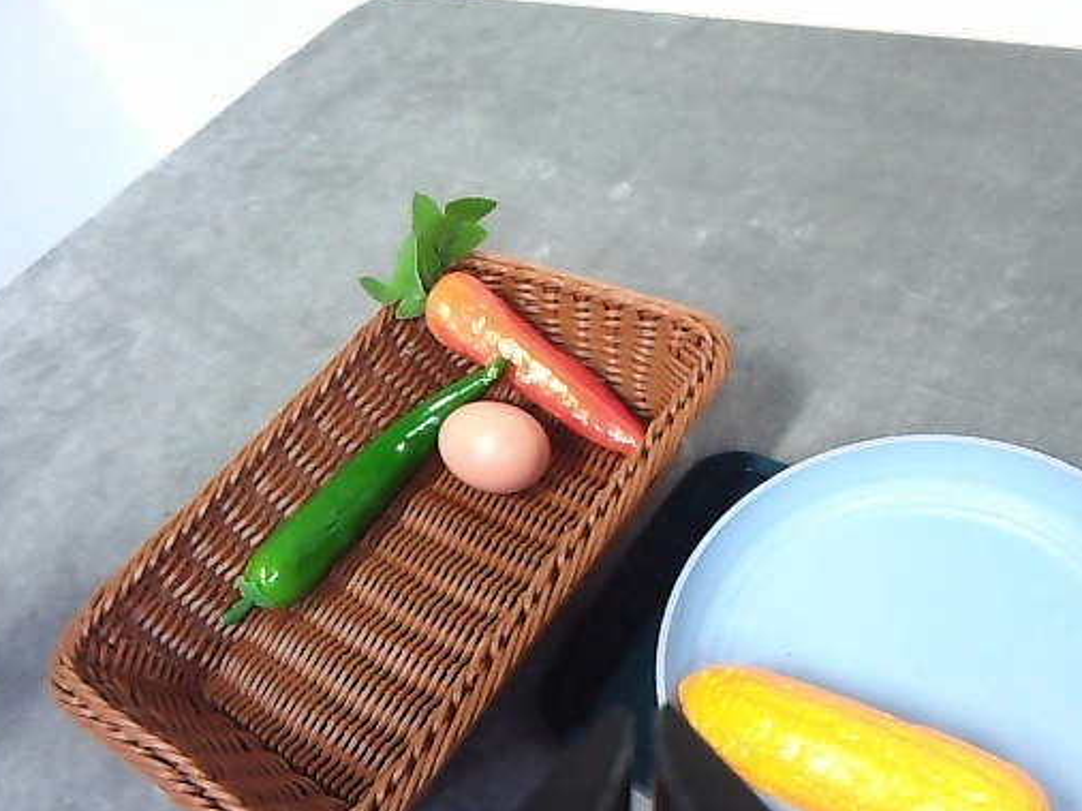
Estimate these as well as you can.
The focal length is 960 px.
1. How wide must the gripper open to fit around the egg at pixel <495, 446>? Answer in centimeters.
Just about 5.3 cm.
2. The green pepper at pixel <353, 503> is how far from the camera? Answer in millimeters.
It's 470 mm away.
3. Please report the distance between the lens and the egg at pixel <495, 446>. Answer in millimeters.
It's about 458 mm away.
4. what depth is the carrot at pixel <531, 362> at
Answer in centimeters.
Roughly 48.1 cm.
